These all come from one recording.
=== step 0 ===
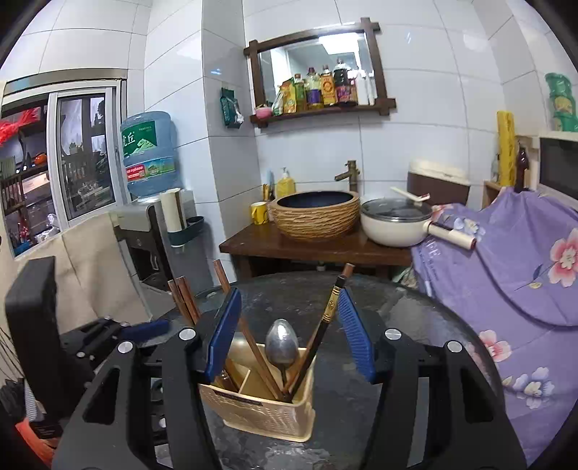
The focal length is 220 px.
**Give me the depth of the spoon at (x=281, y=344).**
21.3 cm.

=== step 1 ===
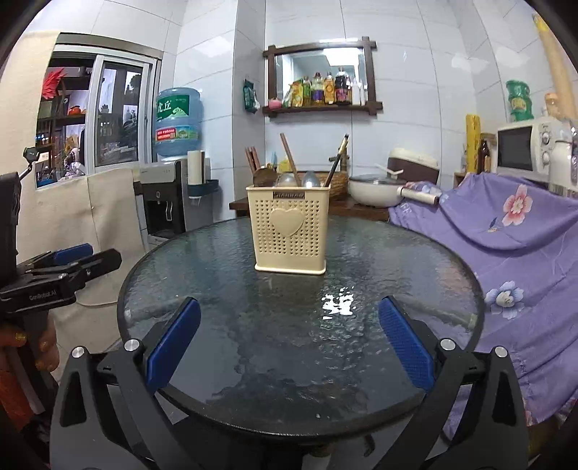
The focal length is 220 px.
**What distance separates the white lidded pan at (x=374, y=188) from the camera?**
89.9 cm.

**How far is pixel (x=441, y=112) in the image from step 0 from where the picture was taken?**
79.1 cm.

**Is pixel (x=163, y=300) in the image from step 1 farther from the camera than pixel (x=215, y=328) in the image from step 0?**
Yep.

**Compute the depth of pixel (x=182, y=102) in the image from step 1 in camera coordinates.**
91.4 cm.

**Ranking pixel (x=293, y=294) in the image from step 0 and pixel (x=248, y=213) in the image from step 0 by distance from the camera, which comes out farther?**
Pixel (x=248, y=213) in the image from step 0.

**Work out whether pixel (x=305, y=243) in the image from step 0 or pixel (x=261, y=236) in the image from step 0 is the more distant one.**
Pixel (x=261, y=236) in the image from step 0.

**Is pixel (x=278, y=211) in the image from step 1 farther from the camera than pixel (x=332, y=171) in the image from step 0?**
Nope.

